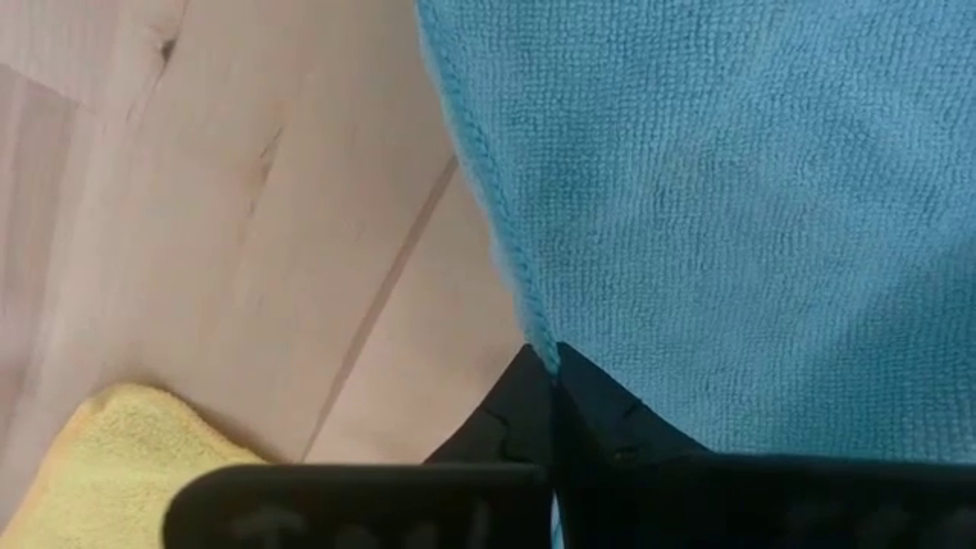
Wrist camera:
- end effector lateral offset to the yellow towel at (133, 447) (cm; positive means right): -13.0
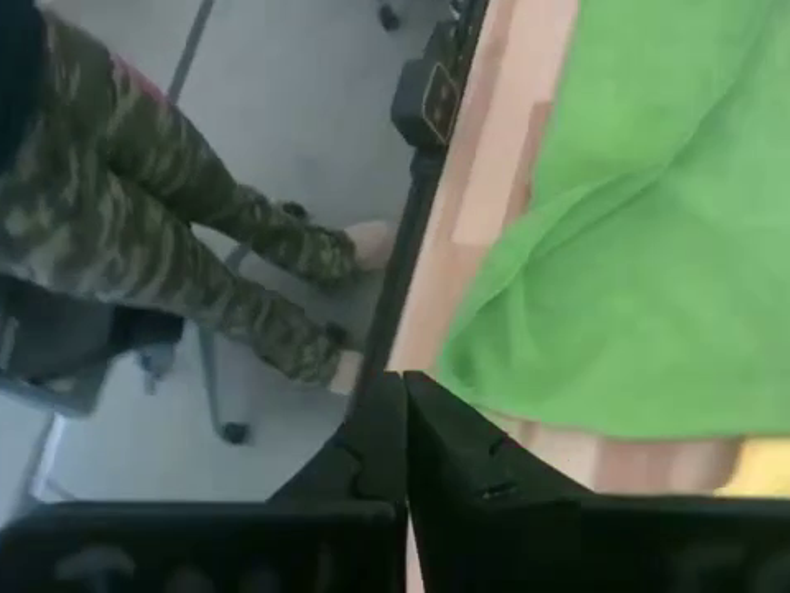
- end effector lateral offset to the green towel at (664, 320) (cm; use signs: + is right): 17.0
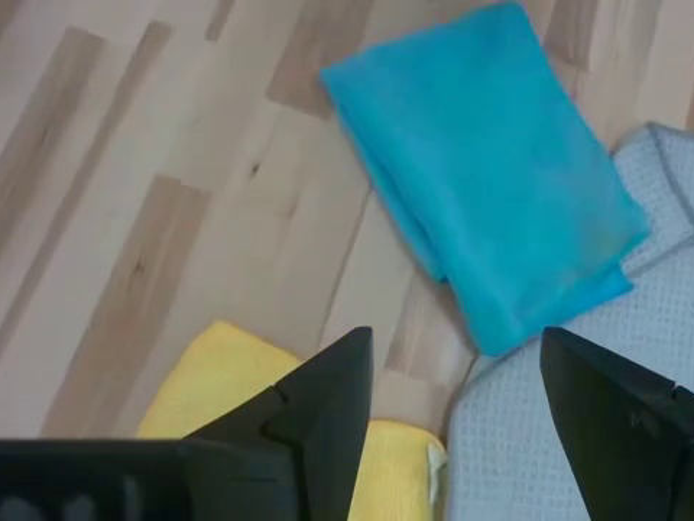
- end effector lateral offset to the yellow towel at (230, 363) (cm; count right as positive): -12.2
